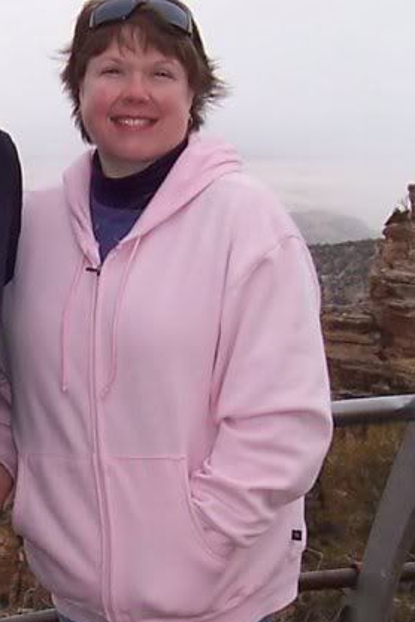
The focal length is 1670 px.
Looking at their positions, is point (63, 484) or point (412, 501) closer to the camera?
point (63, 484)

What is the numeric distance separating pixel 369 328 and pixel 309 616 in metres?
22.8

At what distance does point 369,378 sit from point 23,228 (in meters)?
29.0

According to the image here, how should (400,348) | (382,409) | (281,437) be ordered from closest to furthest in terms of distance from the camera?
(281,437), (382,409), (400,348)

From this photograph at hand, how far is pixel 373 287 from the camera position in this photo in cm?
3269

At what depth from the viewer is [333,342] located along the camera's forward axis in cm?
3266

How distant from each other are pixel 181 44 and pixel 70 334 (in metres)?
0.50

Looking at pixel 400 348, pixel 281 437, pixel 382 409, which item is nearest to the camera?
pixel 281 437

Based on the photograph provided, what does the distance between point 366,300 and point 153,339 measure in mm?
30840

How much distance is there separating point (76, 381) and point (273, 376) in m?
0.32

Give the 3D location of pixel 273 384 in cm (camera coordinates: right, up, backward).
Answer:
(10, -11, -258)

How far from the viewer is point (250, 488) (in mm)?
2540

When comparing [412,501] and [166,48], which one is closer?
[166,48]

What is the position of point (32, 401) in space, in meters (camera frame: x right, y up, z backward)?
(-0.29, -0.15, -2.74)

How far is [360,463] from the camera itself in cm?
1495

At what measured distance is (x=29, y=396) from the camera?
2746 mm

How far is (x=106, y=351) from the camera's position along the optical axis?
103 inches

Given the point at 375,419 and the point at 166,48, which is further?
the point at 375,419

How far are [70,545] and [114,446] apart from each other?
20 centimetres

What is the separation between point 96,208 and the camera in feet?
9.06

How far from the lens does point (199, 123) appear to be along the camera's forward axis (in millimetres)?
2847

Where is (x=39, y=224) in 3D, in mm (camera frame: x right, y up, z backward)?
(-279, 144, -2785)

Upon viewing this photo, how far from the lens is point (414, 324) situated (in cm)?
3143
